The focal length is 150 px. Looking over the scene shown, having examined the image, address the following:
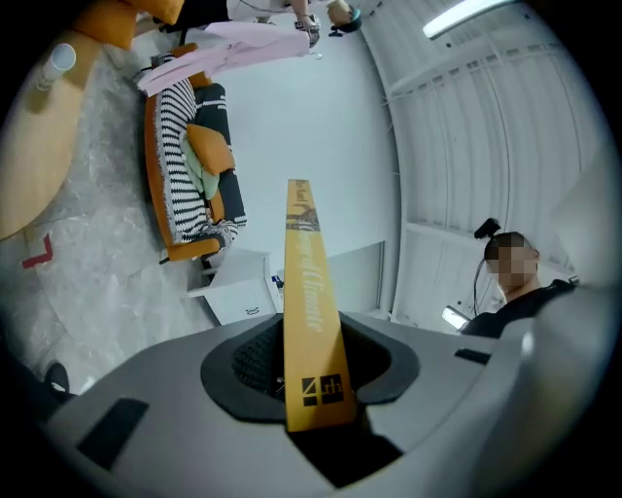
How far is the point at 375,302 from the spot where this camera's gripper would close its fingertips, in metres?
2.622

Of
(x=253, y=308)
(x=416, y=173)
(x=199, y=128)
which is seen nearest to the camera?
(x=199, y=128)

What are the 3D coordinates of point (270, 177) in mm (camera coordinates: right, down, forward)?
(-413, -725, 1429)

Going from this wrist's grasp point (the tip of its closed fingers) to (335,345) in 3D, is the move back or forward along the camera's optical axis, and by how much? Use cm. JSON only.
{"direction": "back", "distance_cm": 3.5}

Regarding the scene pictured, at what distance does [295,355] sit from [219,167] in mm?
1105

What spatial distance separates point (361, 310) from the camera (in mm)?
2300

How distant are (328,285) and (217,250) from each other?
962 mm

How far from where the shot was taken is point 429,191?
5.662 ft

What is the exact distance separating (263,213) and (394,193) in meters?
1.655

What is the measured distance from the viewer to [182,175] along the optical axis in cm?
66.7

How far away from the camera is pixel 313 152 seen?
1.449m

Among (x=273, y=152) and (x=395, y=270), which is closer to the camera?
(x=273, y=152)

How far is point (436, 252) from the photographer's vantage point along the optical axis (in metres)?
1.789

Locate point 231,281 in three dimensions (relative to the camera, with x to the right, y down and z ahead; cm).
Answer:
(-65.8, 29.6, 113.2)

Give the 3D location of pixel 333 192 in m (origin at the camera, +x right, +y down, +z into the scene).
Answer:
(0.270, -0.619, 1.597)

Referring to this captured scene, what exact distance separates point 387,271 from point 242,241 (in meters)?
2.032

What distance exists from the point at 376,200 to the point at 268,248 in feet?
4.704

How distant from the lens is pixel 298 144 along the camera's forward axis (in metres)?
1.397

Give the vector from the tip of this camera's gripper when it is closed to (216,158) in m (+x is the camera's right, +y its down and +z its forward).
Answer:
(-0.604, -0.616, 0.646)

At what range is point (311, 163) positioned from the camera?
1481mm

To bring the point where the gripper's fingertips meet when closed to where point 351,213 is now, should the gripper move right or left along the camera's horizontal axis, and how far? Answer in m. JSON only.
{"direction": "right", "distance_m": 0.486}

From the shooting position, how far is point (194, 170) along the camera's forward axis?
740mm

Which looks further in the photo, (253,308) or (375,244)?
(375,244)

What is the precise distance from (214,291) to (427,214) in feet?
9.338

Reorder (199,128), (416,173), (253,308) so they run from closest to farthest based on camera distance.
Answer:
(199,128) → (253,308) → (416,173)

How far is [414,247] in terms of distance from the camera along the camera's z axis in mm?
1993

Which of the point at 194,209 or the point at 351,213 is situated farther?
the point at 351,213
